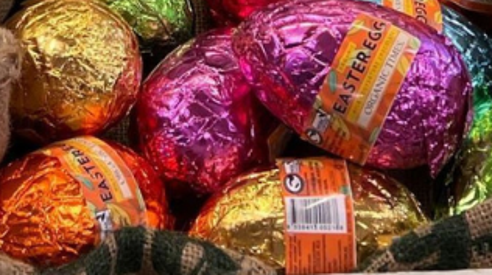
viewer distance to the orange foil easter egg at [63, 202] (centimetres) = 73
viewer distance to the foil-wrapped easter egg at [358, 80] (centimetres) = 74
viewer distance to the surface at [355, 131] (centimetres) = 75
